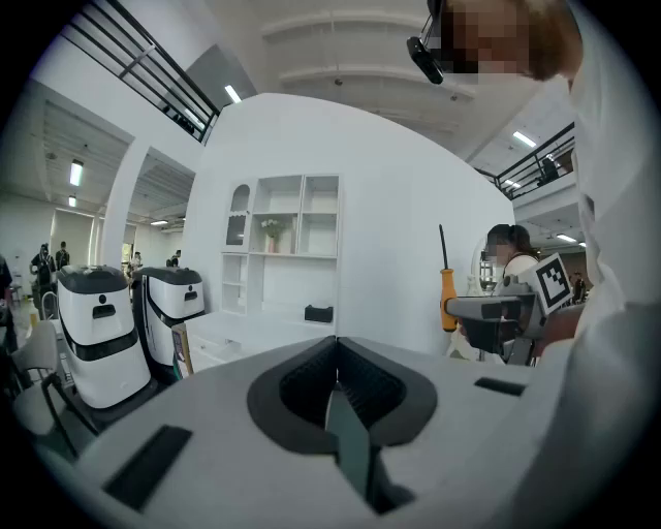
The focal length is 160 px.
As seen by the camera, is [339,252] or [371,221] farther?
[371,221]

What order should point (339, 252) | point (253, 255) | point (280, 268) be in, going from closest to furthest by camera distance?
point (339, 252), point (253, 255), point (280, 268)

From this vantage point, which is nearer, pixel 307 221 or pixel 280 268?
pixel 307 221

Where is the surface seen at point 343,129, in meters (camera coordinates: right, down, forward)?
(0.112, -1.378, 1.332)

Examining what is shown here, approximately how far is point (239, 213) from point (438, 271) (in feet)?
5.68

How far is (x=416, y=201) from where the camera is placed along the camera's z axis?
4.055ft

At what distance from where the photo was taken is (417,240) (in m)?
1.22

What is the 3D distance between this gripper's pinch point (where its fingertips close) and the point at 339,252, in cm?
95.2

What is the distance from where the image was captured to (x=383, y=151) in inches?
50.45

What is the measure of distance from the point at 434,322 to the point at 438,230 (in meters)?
0.81

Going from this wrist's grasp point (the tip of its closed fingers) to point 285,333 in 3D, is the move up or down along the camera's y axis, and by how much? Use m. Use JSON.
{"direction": "down", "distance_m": 0.405}

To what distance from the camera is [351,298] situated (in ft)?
4.09

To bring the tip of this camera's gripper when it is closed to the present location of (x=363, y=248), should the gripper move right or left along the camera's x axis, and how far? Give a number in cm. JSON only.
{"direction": "right", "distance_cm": 24.1}

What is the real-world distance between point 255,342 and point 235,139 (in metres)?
2.24

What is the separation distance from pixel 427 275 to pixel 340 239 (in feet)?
2.63

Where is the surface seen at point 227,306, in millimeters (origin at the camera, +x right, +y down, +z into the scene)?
(-913, 387, 1184)

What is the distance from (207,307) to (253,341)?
42.71 inches

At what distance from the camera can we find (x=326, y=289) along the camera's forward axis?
1.28 meters

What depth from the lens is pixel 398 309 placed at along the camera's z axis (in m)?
1.21

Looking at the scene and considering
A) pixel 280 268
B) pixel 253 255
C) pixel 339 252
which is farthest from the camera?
pixel 280 268

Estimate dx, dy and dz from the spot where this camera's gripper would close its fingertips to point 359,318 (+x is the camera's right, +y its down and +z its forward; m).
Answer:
(0.217, 0.414, 1.120)

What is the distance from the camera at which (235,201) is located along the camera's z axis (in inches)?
44.80

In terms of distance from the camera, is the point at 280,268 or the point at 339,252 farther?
the point at 280,268

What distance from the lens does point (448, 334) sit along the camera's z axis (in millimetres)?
1150

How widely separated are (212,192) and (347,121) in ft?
5.59

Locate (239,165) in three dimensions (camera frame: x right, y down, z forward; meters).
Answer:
(-1.044, -1.077, 1.427)

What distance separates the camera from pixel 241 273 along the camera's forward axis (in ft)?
4.46
